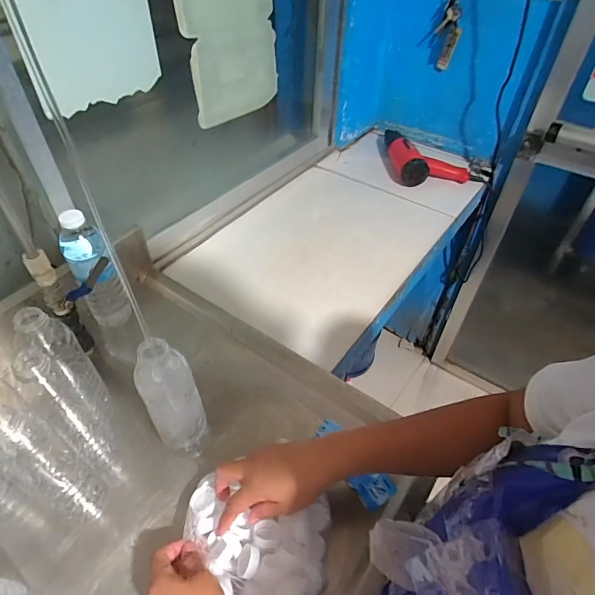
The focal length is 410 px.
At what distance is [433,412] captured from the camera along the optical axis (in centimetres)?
47.2

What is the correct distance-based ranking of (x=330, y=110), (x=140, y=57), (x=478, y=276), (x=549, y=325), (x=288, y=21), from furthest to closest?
(x=549, y=325)
(x=478, y=276)
(x=330, y=110)
(x=288, y=21)
(x=140, y=57)

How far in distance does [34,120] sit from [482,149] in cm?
108.1

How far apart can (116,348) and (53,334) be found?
27.5 cm

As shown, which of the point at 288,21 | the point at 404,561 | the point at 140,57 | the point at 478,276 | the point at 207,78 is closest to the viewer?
the point at 404,561

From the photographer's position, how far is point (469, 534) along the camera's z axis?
24.1cm

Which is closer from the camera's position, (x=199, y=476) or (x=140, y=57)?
(x=199, y=476)

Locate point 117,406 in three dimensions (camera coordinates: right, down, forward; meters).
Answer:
(-0.263, 0.159, 0.594)

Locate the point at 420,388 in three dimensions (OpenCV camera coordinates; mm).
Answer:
(496, 366, 1648)

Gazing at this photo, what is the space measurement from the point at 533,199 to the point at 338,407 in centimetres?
188.4

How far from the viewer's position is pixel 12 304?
0.59 meters

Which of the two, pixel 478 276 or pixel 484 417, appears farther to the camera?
pixel 478 276

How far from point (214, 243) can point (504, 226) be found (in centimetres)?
88.6

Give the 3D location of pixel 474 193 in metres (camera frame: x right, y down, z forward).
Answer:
(0.464, -0.272, 1.079)

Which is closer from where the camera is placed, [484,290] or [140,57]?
[140,57]

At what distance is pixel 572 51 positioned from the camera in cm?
92.1

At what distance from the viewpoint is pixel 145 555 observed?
0.46 metres

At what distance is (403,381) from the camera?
1.66m

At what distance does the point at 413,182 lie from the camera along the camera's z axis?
107.0cm

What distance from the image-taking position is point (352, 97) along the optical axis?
1.17 meters

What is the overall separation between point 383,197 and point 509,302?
131.4 centimetres

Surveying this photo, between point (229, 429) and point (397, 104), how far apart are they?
1050 mm

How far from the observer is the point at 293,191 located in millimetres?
1048
